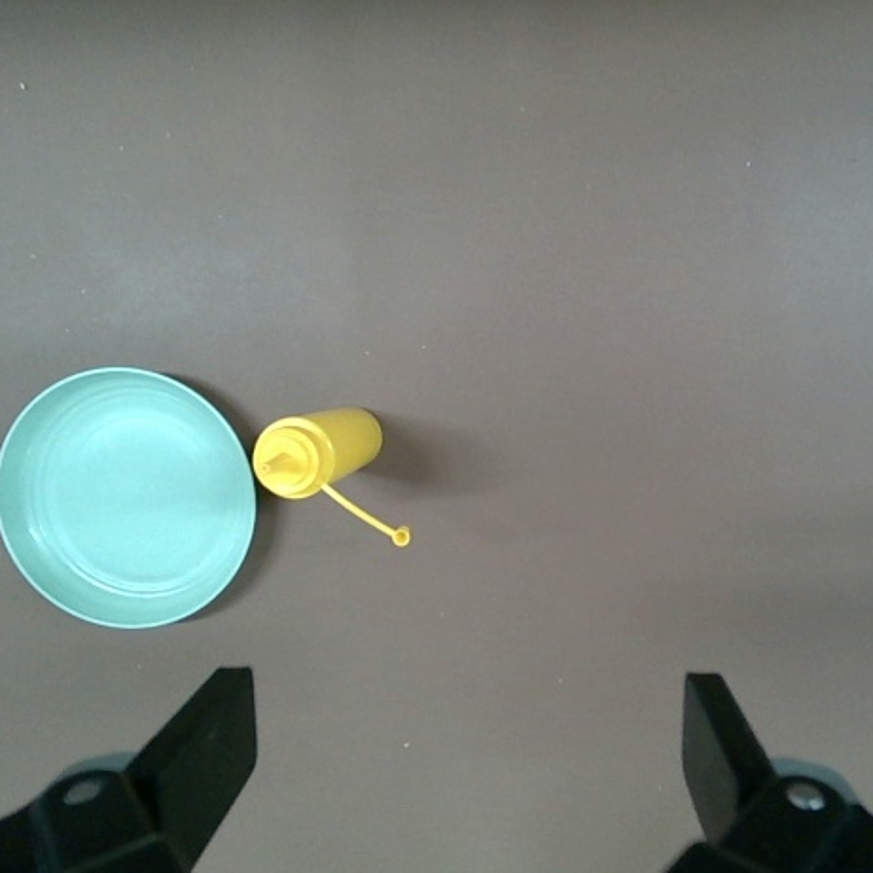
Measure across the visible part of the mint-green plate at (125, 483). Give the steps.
True size ~ 19.8 cm
Edges: (124, 368), (124, 627)
Apparent size = 627 - 368 = 259 px
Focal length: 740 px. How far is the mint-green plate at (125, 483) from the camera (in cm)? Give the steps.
Depth = focal length * true size / apparent size = 740 * 19.8 / 259 = 56.6 cm
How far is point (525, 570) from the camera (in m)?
0.568
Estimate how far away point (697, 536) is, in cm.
56.2
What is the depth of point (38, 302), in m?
0.560
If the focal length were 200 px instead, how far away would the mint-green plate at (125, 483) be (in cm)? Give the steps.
Depth = focal length * true size / apparent size = 200 * 19.8 / 259 = 15.3 cm
